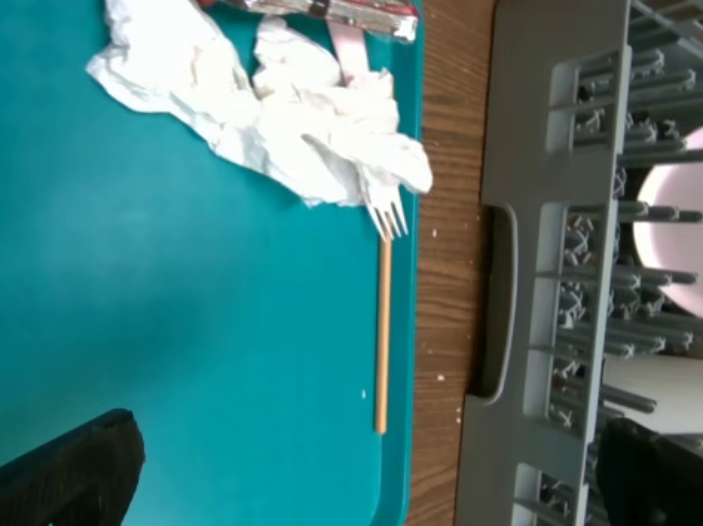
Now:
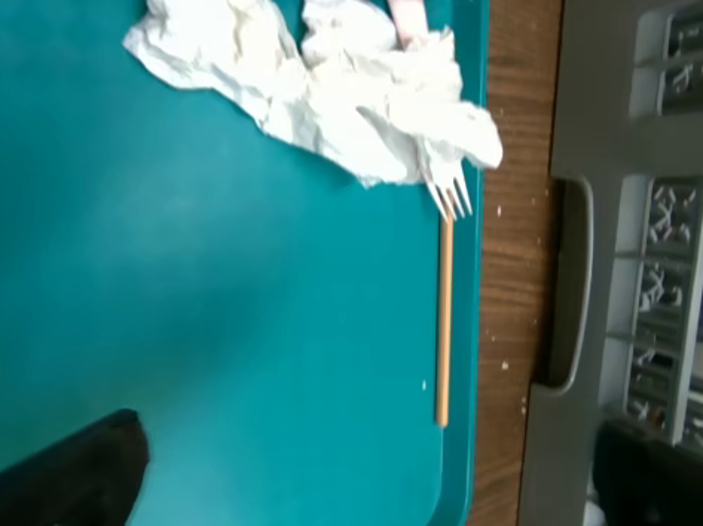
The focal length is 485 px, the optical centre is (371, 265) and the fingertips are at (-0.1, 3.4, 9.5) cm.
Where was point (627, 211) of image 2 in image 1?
[546, 235]
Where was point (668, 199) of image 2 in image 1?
[585, 227]
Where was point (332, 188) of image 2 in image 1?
[280, 207]
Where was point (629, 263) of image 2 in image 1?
[548, 282]
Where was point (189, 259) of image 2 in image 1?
[143, 269]
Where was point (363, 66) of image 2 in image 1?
[308, 98]
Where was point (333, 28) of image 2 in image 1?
[282, 65]
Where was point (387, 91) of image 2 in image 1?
[329, 122]
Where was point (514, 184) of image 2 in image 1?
[449, 210]
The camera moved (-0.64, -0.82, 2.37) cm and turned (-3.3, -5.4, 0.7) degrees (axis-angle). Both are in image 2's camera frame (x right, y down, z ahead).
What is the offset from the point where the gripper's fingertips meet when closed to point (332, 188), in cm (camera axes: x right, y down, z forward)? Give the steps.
In image 1: (280, 207)
Lens distortion: small
Without the rotation = (280, 207) rotated by (3.3, 5.4, -0.7) degrees = (325, 180)
Shift in y = 180 - 188 = -8 px, too small to triangulate
Depth ≈ 25.6 cm
Right of the camera = (x - centre x) · depth / focal length = (332 - 371) · 25.6 / 485 = -2.1 cm
Down from the camera = (y - centre y) · depth / focal length = (188 - 265) · 25.6 / 485 = -4.1 cm
From the fingertips = (right, down, depth) - fingertips = (-2.1, -4.1, 25.6) - (-0.1, 3.4, 9.5) = (-2.0, -7.5, 16.1) cm
Between the fingers? no
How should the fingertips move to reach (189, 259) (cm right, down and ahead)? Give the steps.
In image 1: (143, 269)
Lens distortion: small
Without the rotation = (143, 269) rotated by (3.3, 5.4, -0.7) degrees = (196, 244)
Shift in y = 244 - 259 = -15 px
Pixels from centre = 244 - 265 = -21 px
Depth = (focal length · move down - pixels from centre · move ahead) / shift = (485 · (-0.82) - (-21) · 2.37) / (-15) = (-397.7 - (-49.77)) / (-15) = -347.93 / (-15) = 23.2 cm
Right of the camera = (x - centre x) · depth / focal length = (189 - 371) · 23.2 / 485 = -8.7 cm
Down from the camera = (y - centre y) · depth / focal length = (259 - 265) · 23.2 / 485 = -0.3 cm
From the fingertips = (right, down, depth) - fingertips = (-8.7, -0.3, 23.2) - (-0.1, 3.4, 9.5) = (-8.6, -3.7, 13.7) cm
Between the fingers? no
